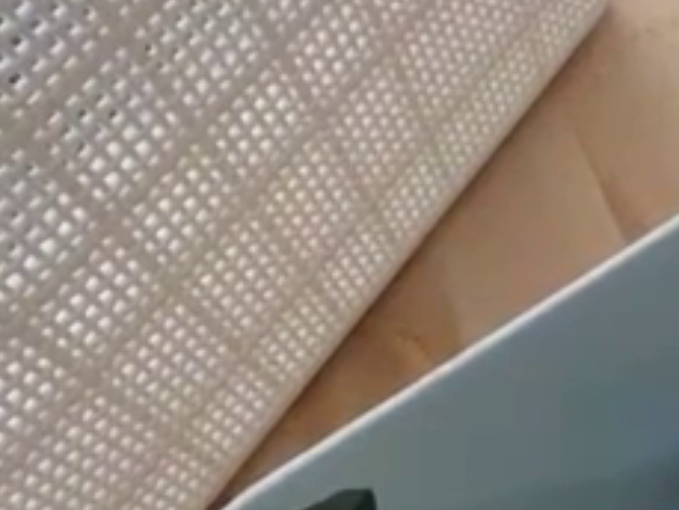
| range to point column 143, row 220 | 178 mm |
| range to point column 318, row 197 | 206 mm |
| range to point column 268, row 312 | 207 mm |
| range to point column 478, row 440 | 127 mm |
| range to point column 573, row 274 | 215 mm |
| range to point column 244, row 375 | 207 mm |
